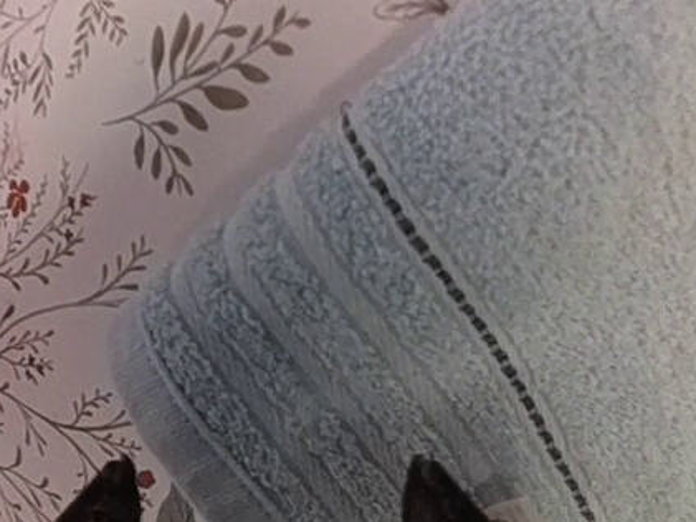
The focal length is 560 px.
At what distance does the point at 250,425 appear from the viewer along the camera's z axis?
0.366ft

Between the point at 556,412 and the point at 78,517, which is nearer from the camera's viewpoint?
the point at 78,517

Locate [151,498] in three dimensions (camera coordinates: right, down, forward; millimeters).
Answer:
(-55, 71, 148)

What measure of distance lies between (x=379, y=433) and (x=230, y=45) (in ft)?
0.309

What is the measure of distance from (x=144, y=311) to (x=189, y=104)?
5.4 centimetres

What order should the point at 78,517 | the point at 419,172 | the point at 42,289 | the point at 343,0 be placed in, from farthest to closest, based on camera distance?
1. the point at 42,289
2. the point at 343,0
3. the point at 419,172
4. the point at 78,517

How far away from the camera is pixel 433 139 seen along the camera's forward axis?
91 mm

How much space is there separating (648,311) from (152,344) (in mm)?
98

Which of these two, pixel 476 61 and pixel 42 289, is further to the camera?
pixel 42 289

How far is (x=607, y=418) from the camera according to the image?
95mm

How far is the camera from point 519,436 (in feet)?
0.326

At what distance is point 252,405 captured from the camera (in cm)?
11.0

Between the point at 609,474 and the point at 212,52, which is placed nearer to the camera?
the point at 609,474

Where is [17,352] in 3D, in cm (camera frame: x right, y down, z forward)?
(-11.5, 3.5, 17.4)

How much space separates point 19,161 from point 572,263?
0.561ft

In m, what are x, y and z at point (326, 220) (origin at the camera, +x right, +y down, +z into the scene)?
(-0.004, -0.007, 0.096)

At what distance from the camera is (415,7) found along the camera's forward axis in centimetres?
10.7

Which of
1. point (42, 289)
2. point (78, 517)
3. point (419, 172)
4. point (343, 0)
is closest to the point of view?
point (78, 517)

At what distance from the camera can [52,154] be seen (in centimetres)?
15.8

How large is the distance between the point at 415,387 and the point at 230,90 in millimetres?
80

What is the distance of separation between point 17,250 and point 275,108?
112mm

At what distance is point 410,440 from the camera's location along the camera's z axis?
10.4 centimetres

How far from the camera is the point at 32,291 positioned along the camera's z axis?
0.166 meters
